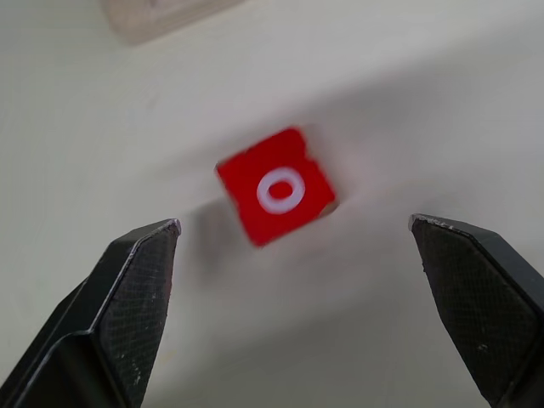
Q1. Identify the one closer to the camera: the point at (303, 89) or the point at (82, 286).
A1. The point at (82, 286)

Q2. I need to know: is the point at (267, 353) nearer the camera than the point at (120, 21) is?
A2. Yes

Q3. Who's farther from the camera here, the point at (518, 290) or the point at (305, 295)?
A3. The point at (305, 295)

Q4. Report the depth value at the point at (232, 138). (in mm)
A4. 119 millimeters

